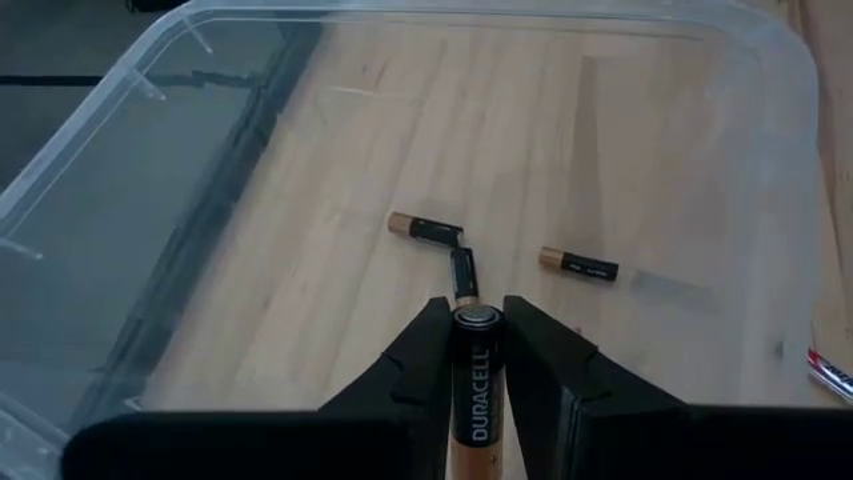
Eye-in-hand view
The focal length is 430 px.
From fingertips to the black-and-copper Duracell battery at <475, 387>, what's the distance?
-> 2.0 centimeters.
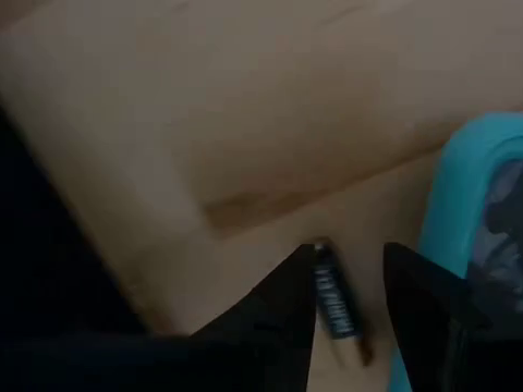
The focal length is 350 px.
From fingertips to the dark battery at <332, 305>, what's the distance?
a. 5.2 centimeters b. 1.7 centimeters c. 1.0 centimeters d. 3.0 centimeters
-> d.
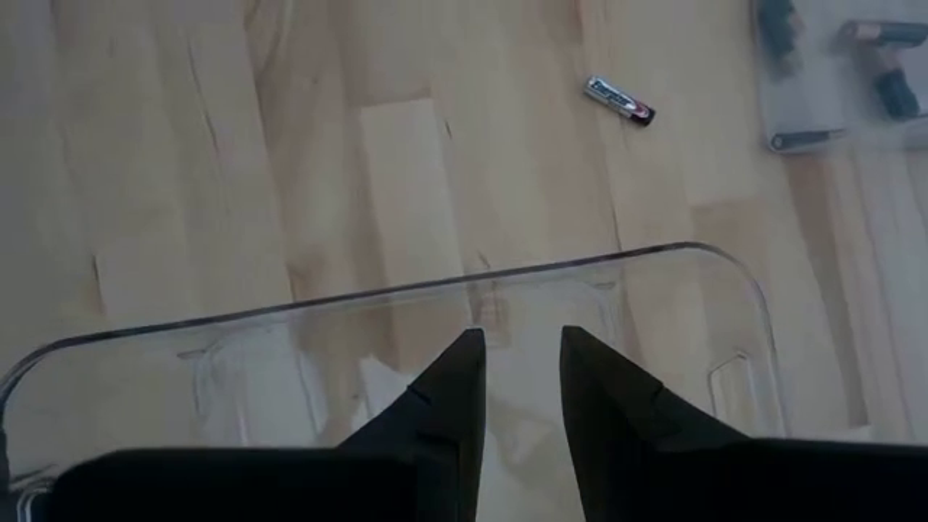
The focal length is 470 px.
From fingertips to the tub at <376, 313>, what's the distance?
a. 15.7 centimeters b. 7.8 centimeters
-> a.
